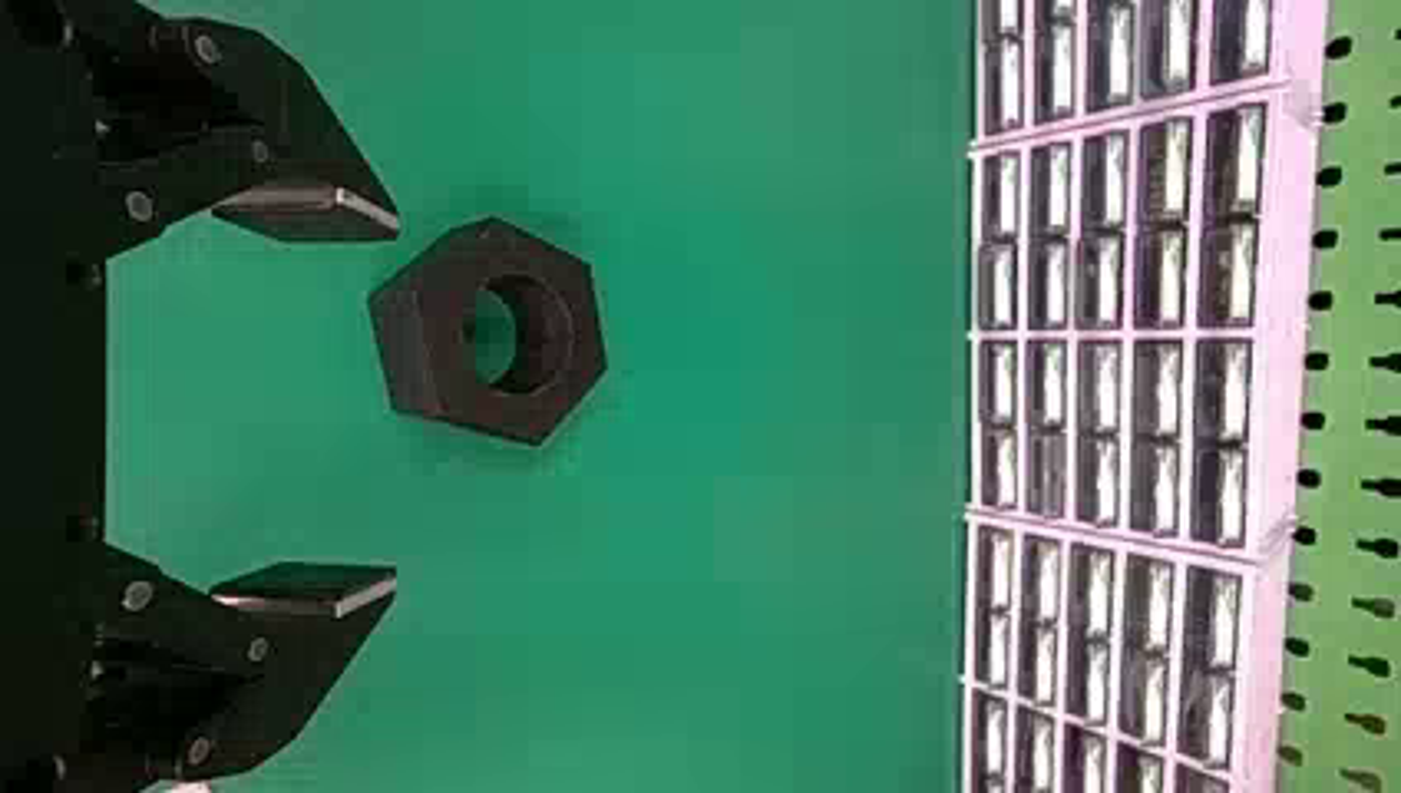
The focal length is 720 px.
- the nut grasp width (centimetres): 9.7
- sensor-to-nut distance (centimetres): 31.6
